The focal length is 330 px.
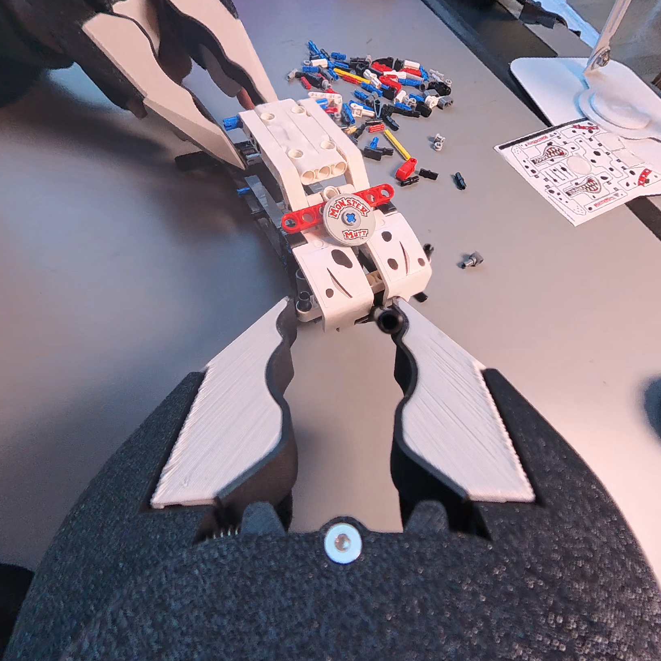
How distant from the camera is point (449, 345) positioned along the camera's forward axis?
102 mm

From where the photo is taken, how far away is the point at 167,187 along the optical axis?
0.252 meters

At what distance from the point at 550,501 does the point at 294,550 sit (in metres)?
0.048

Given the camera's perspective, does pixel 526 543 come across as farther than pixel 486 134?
No

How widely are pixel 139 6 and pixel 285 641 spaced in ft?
1.023

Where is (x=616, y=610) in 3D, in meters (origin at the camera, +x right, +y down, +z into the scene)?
(0.042, 0.041, 0.045)

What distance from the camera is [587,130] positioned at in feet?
1.038

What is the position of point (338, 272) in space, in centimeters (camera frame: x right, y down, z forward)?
(0.4, -2.4, 13.8)

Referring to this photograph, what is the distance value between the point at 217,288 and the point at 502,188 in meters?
0.251

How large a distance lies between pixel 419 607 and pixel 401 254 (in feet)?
0.419

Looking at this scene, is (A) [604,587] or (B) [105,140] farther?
(B) [105,140]

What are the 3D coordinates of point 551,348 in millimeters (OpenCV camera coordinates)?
(149, 12, 211)

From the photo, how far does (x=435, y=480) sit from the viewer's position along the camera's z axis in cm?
6.4

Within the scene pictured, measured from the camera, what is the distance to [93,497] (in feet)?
0.210

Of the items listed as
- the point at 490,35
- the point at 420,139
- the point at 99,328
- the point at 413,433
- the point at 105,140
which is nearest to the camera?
the point at 413,433

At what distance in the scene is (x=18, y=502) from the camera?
0.517 ft

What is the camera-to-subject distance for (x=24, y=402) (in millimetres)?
178

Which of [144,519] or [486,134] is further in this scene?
[486,134]

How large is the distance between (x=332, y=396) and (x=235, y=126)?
157mm

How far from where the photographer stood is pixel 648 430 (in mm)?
190

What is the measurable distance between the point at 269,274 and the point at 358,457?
12.9 cm

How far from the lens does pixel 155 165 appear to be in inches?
10.30

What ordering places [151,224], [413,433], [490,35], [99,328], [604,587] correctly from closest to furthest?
1. [604,587]
2. [413,433]
3. [99,328]
4. [151,224]
5. [490,35]
